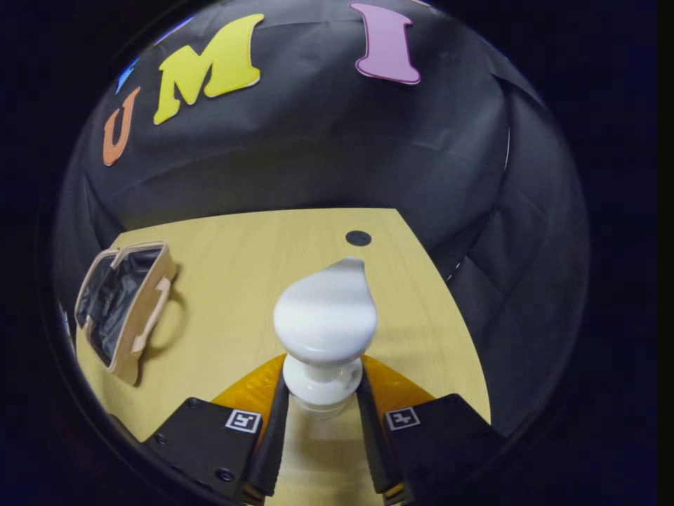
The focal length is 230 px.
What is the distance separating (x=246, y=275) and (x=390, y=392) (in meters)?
0.341

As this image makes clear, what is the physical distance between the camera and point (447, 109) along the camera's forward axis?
394 millimetres

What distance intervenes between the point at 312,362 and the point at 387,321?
0.258 m

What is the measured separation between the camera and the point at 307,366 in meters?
0.084

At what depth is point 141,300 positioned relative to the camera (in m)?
0.234

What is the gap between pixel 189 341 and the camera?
0.840ft

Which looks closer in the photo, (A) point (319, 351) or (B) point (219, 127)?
(A) point (319, 351)

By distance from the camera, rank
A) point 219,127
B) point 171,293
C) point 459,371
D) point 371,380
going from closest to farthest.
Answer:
point 371,380, point 459,371, point 171,293, point 219,127

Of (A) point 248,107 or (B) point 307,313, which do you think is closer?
(B) point 307,313

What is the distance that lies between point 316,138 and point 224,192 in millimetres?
285

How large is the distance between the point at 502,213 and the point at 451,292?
0.446 metres

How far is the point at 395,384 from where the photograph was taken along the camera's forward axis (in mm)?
94

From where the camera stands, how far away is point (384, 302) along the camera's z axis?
32.9 cm

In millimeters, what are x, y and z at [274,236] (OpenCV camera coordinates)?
(-134, -41, 463)

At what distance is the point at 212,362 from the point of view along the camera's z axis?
0.232 m

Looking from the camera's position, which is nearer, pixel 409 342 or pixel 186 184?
pixel 409 342

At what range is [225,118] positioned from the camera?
1.203ft

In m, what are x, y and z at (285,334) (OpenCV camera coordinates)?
(-0.017, 0.031, 0.068)

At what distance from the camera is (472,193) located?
56.7 cm

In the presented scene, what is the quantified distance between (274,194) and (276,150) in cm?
13.1

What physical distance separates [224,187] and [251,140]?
0.528 feet

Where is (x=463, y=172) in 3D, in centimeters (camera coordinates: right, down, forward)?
(36.4, -25.9, 51.7)

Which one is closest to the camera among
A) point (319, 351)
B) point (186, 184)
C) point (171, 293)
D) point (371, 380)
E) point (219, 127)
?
point (319, 351)
